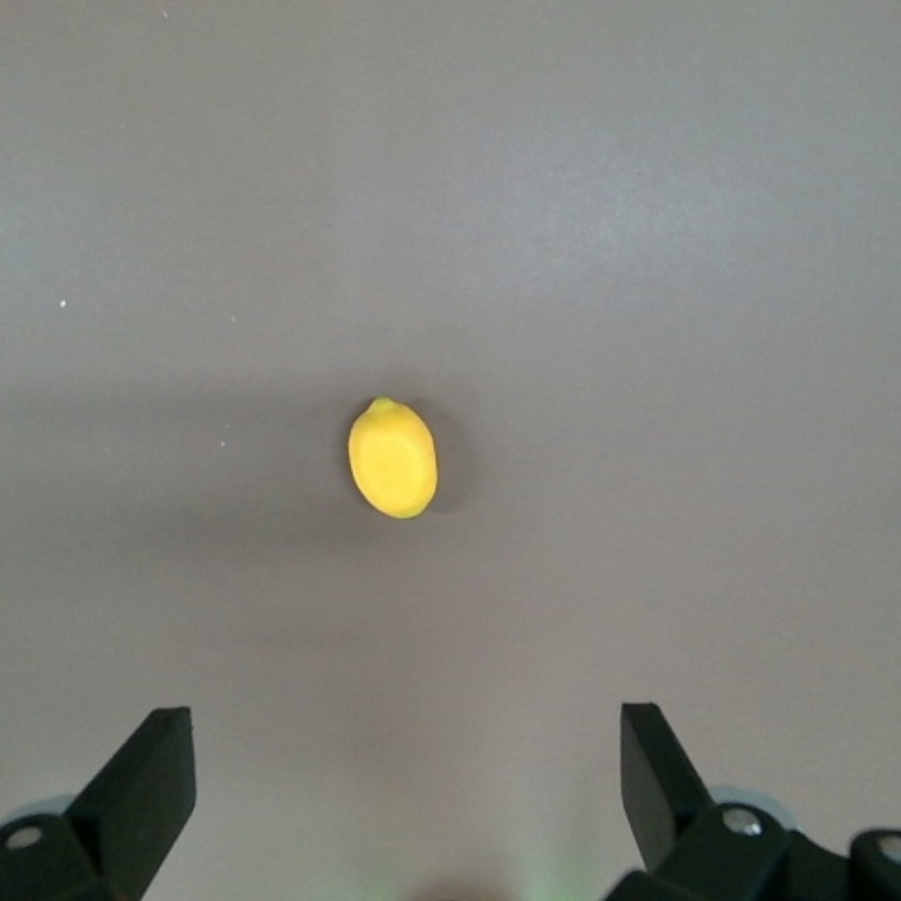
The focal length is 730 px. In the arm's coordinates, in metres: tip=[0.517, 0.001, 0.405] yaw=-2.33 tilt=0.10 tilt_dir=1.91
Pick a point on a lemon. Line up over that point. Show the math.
Lemon: pixel (391, 460)
Spot straight below the gripper: (460, 422)
Gap right in the image ≈ -0.047 m
Gap up in the image ≈ -0.019 m
Image right, in the arm's axes = (cos(yaw), sin(yaw)) = (cos(-2.33), sin(-2.33)) = (-0.688, -0.725)
Image up, in the arm's axes = (-sin(yaw), cos(yaw)) = (0.725, -0.688)
Move = gap right × image right + gap up × image up = -0.047 × (-0.688, -0.725) + (-0.019) × (0.725, -0.688) = (0.019, 0.047) m
New position = tip + move = (0.517, 0.001) + (0.019, 0.047) = (0.536, 0.048) m
Distance to move = √(0.019² + 0.047²) = 0.051 m
Lined up before moving (within 0.02 m)? 0.051 ≥ 0.02, so no
